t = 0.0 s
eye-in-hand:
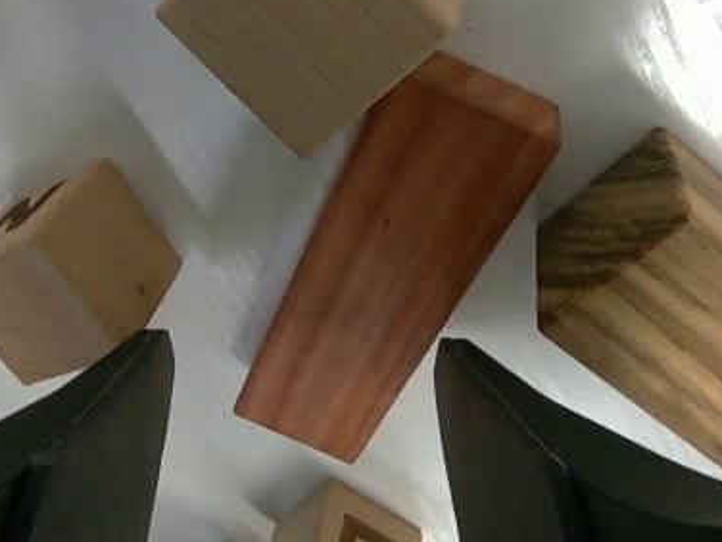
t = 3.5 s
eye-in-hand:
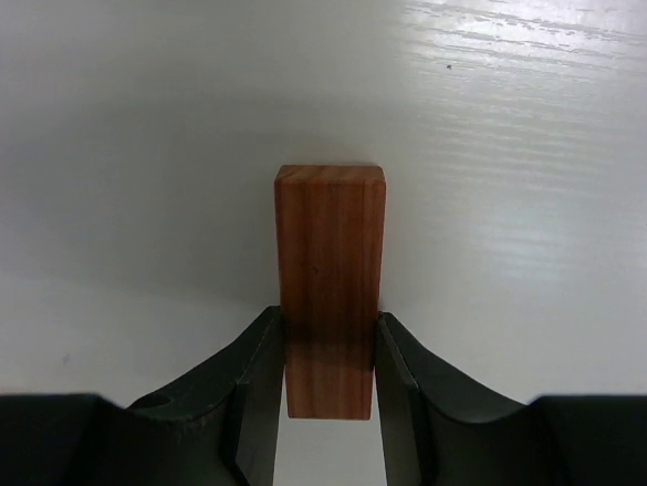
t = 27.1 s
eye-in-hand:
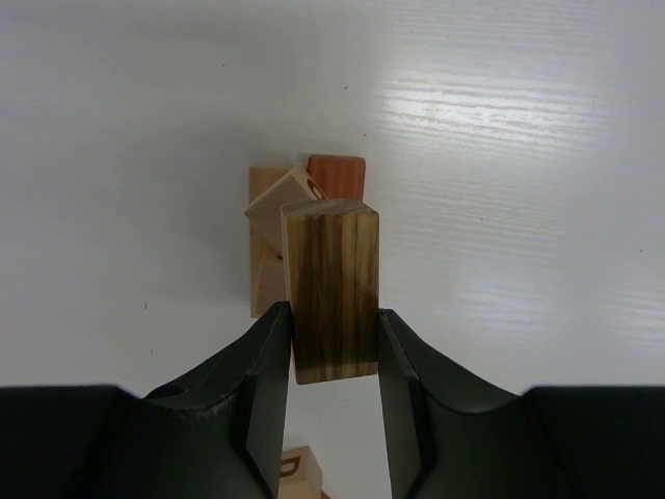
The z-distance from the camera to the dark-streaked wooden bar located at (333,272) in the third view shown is 0.128 metres.
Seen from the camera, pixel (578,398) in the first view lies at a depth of 0.164 metres.
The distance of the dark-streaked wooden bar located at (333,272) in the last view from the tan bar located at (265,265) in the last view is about 0.107 metres.
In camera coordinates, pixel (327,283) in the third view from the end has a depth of 0.144 metres.
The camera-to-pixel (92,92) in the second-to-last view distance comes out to 0.120 metres.
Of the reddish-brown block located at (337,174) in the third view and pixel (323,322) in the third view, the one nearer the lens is pixel (323,322) in the third view.
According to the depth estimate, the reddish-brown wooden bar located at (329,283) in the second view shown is 0.125 metres from the camera.
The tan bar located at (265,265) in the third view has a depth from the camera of 0.228 metres.
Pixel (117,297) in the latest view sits 0.255 metres from the camera.
